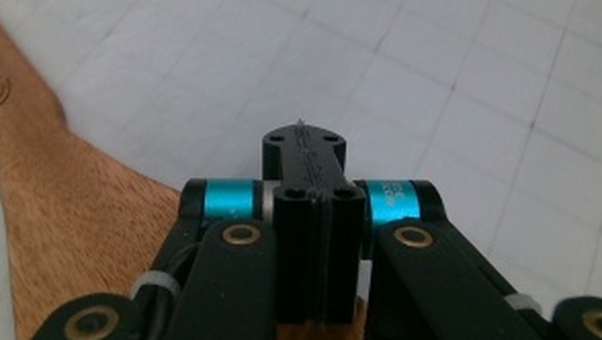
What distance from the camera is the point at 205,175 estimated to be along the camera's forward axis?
0.372ft

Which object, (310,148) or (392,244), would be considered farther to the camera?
(310,148)

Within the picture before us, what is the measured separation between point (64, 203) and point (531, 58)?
0.138 m

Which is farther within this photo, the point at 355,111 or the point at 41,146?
the point at 355,111

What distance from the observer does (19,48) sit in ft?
0.390

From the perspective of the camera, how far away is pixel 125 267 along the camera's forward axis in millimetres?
87

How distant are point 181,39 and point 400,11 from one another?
0.224 feet

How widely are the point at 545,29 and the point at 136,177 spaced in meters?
0.131

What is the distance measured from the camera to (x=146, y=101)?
0.118 metres

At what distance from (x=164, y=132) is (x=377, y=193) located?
0.203ft

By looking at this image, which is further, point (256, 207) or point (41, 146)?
point (41, 146)

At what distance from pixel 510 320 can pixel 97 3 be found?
13.2 centimetres

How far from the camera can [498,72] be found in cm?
13.6

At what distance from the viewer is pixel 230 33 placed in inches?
5.09

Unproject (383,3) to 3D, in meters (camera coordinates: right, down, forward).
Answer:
(0.026, -0.053, 0.140)

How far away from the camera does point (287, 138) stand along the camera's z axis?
0.094 m

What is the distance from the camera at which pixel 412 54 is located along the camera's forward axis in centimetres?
13.5

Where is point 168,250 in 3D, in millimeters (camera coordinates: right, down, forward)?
(-22, 13, 72)

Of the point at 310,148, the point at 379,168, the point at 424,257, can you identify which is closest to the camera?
the point at 424,257

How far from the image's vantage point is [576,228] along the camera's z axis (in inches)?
4.79

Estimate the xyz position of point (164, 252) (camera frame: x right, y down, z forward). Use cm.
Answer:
(-2.2, 1.4, 7.2)

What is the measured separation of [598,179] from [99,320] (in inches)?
5.08

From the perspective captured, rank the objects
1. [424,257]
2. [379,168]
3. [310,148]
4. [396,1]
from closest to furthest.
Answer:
[424,257]
[310,148]
[379,168]
[396,1]
